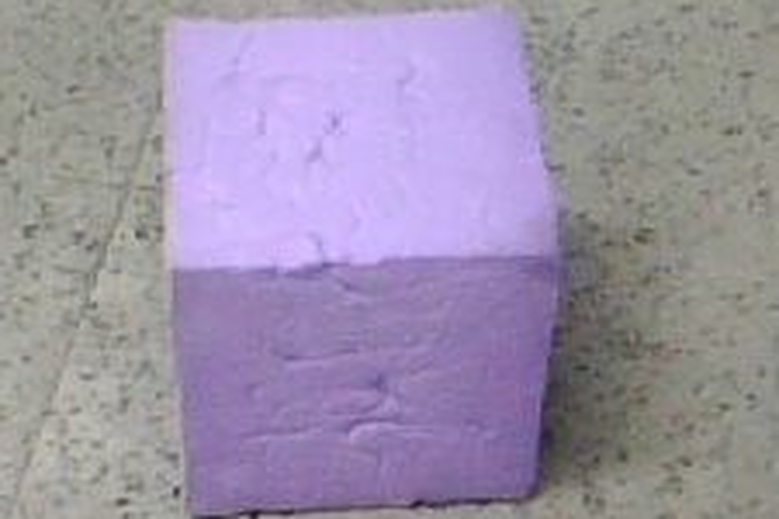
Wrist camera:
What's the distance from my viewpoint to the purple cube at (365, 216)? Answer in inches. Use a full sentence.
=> The camera is separated from the purple cube at (365, 216) by 9.9 in.
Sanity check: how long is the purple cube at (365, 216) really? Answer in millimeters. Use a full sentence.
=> At full length, the purple cube at (365, 216) measures close to 80 mm.
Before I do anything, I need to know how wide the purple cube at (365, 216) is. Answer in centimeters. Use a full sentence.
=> The purple cube at (365, 216) is approximately 5.6 cm in width.
